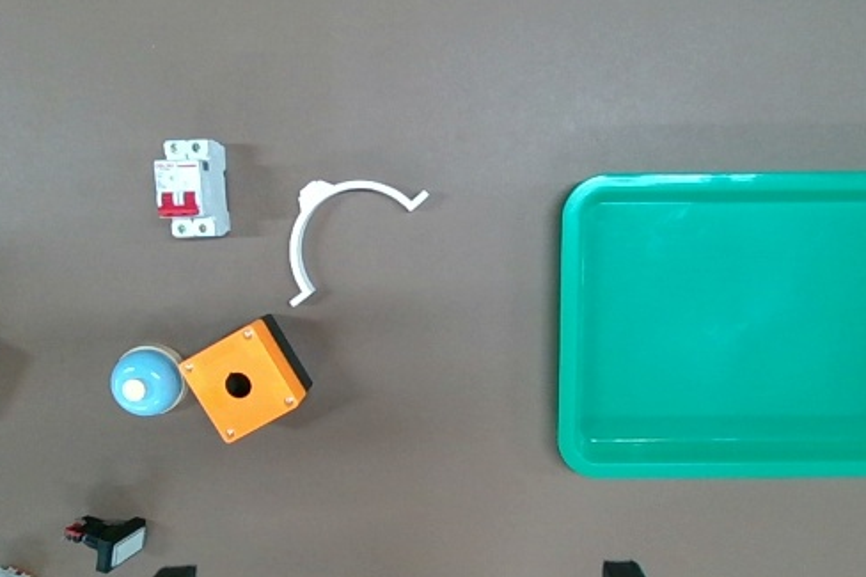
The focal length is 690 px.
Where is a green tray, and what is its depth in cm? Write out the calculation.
Pixel: (755, 322)
Edges: (762, 174), (762, 476)
Size in pixels = 476 - 174 = 302 px
Physical size ≈ 26.2 cm
Depth = focal length × physical size / size in pixels = 690 × 26.2 / 302 = 59.9 cm
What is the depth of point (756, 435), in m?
0.621
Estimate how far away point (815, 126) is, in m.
0.574
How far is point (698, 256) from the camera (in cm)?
59.6
